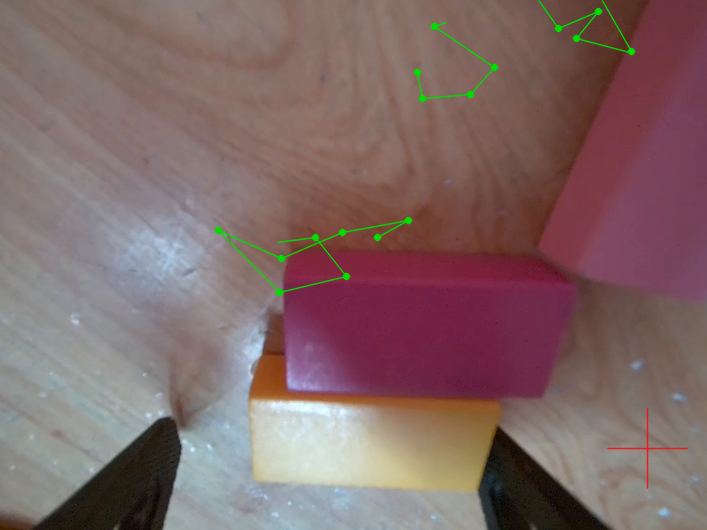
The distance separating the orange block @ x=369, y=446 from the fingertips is 0.8 inches.
